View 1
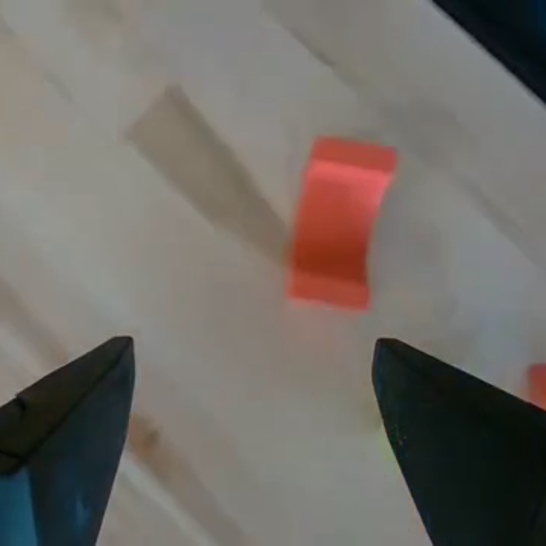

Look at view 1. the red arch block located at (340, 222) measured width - 3.2 cm
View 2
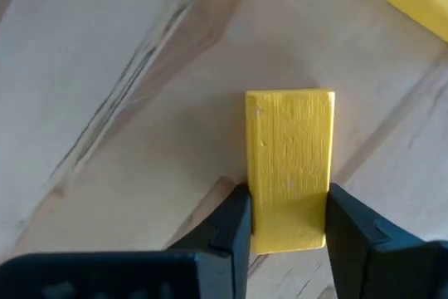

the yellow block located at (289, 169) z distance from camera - 9.3 cm
